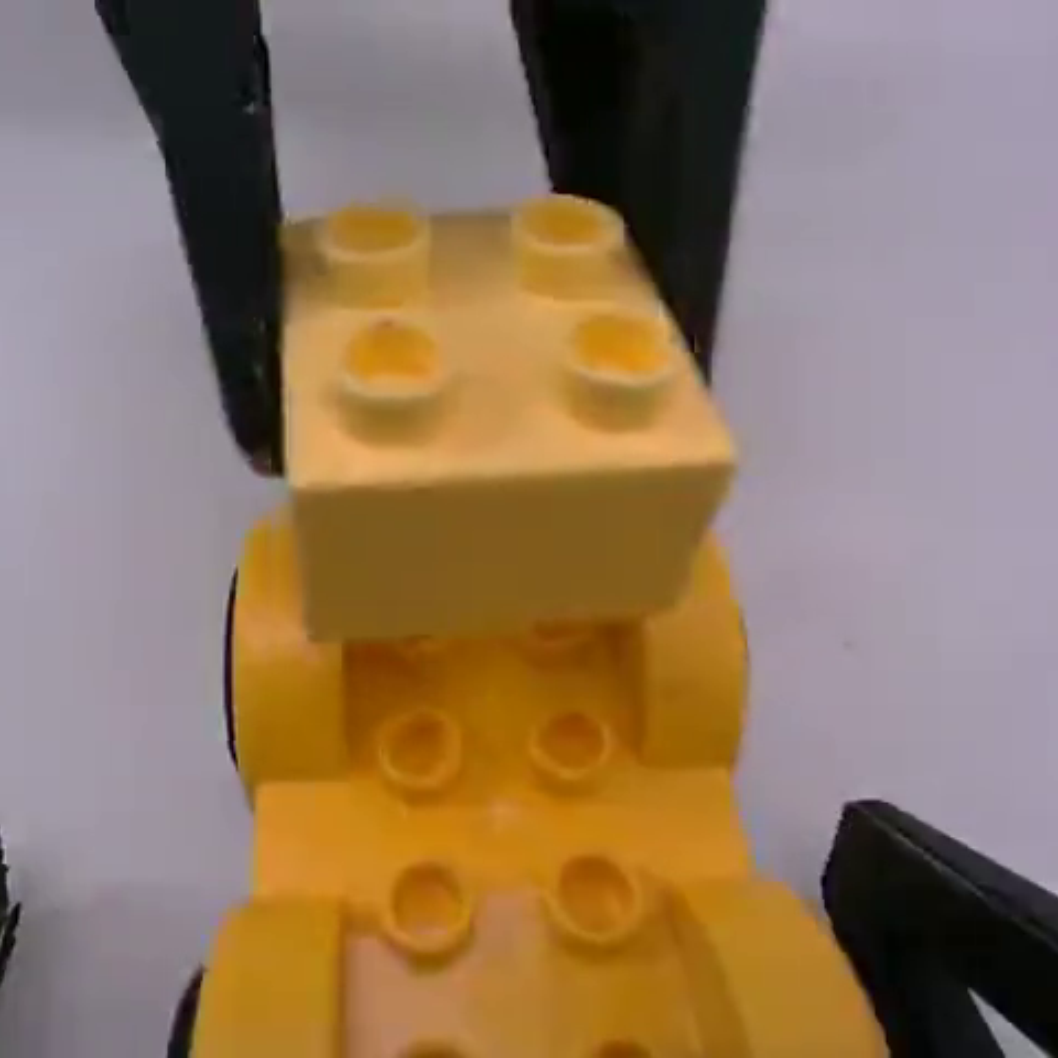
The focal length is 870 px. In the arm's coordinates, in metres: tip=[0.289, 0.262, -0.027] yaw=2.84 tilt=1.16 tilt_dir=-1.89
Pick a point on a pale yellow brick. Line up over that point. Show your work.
Pale yellow brick: pixel (490, 417)
Going straight down, the gripper lands at: (421, 856)
Offset right in the image: about 0.004 m
Offset up in the image: about 0.013 m
Image right, in the arm's axes = (cos(yaw), sin(yaw)) = (cos(2.84), sin(2.84)) = (-0.955, 0.297)
Image up, in the arm's axes = (-sin(yaw), cos(yaw)) = (-0.297, -0.955)
Move = offset right * image right + offset up * image up = 0.004 * (-0.955, 0.297) + 0.013 * (-0.297, -0.955) = (-0.008, -0.011) m
Target = tip + move = (0.289, 0.262) + (-0.008, -0.011) = (0.281, 0.251) m
Distance to move = sqrt((-0.008)^2 + (-0.011)^2) = 0.014 m
Already lined up (within 0.02 m)? 0.014 < 0.02, so yes
